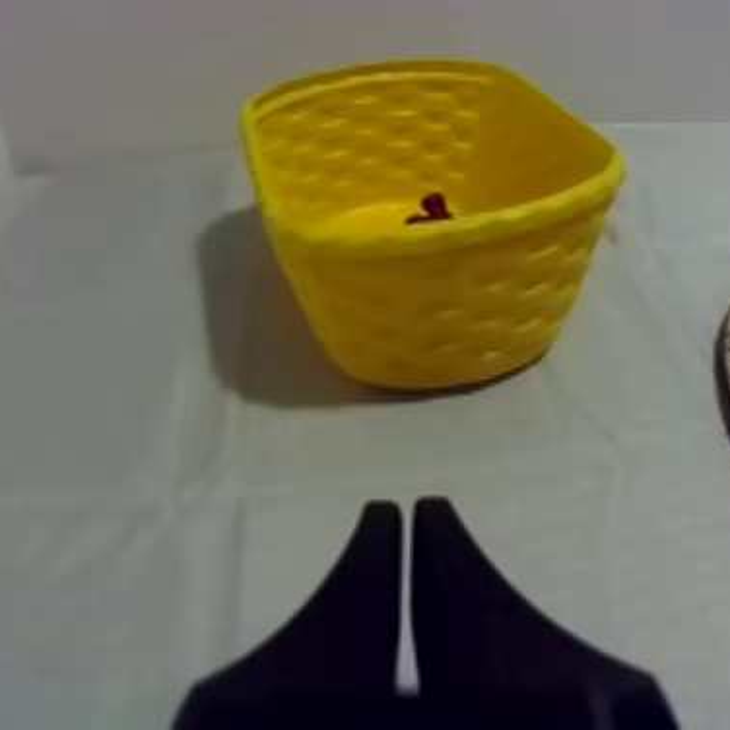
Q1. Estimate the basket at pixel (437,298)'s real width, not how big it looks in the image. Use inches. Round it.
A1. 7in

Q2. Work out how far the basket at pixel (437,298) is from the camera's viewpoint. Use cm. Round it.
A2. 36cm

